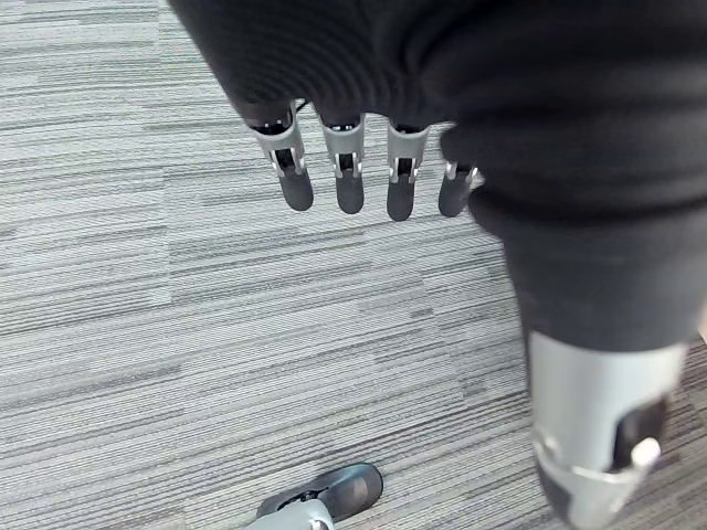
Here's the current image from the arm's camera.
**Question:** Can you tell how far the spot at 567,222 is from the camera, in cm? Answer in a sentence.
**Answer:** The camera sees the spot at 567,222 at a depth of 6 centimetres.

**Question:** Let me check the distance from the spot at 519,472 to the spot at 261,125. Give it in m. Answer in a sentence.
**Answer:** The 3D distance between the spot at 519,472 and the spot at 261,125 comes to 0.60 metres.

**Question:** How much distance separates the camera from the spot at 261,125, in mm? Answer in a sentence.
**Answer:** Relative to the camera, the spot at 261,125 sits at a depth of 110 millimetres.

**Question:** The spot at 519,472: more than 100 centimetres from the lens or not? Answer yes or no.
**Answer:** no

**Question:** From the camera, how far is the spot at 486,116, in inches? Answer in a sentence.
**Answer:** The spot at 486,116 appears at a camera distance of 2 inches.

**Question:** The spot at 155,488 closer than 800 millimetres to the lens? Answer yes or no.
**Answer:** yes

